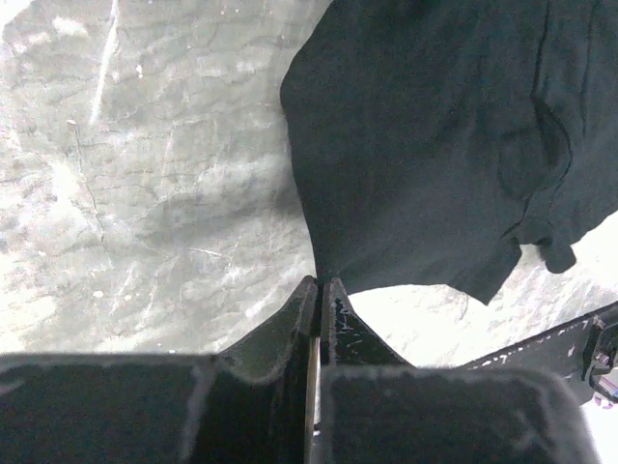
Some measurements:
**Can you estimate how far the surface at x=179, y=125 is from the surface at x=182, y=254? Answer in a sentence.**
The vector from the surface at x=182, y=254 to the surface at x=179, y=125 has a length of 2.2 inches.

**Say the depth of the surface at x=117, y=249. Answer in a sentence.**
From the lens, the surface at x=117, y=249 is about 6.8 inches away.

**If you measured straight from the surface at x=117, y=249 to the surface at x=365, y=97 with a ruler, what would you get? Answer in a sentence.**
A string stretched from the surface at x=117, y=249 to the surface at x=365, y=97 would measure 5.0 inches.

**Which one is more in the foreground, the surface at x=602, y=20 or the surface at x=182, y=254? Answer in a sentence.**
Looking at the surface at x=602, y=20 and the surface at x=182, y=254, the camera sits closer to the surface at x=182, y=254.

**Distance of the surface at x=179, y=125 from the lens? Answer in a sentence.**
By my estimate, the surface at x=179, y=125 is 6.6 inches from the camera.

